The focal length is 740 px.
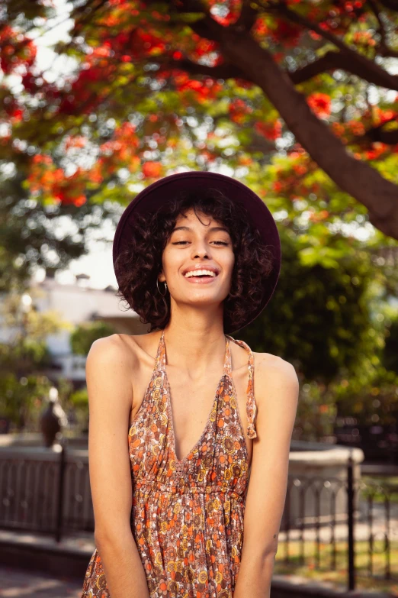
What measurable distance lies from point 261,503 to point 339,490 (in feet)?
24.6

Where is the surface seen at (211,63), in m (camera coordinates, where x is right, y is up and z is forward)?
(0.14, 2.62, 8.21)

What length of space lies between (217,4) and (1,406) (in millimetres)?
14176

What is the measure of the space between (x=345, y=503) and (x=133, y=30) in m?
6.03

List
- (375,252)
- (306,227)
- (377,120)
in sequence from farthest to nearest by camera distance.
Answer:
(375,252)
(306,227)
(377,120)

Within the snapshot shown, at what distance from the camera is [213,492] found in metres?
1.99

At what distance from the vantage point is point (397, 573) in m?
6.72

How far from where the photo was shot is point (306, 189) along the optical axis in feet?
27.0

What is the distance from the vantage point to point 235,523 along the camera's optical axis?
2.00 metres

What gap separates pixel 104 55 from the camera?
716 centimetres

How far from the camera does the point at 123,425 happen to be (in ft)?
6.49

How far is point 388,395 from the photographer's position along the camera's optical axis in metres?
19.5

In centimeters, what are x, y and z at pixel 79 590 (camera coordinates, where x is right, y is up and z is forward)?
(-106, -258, 654)

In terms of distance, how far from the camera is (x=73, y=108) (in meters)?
6.61

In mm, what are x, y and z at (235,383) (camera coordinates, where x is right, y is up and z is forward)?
(104, -243, 2115)

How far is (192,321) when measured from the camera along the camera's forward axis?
2145mm

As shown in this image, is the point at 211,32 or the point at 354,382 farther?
the point at 354,382

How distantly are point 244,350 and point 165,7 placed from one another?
12.7 feet

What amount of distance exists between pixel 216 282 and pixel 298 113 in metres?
2.96

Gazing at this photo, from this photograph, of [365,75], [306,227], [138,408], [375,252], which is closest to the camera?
[138,408]

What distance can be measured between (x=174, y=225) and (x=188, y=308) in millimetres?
247

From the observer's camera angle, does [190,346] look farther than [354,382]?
No

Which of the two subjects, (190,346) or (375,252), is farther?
(375,252)
